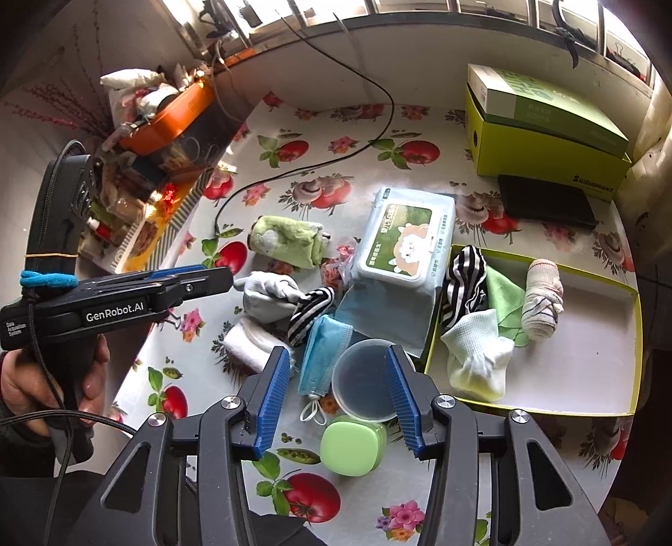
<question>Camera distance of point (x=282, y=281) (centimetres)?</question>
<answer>28.3 cm</answer>
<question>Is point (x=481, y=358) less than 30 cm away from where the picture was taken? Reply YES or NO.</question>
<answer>YES</answer>
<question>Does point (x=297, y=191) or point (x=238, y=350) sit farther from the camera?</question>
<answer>Point (x=297, y=191)</answer>
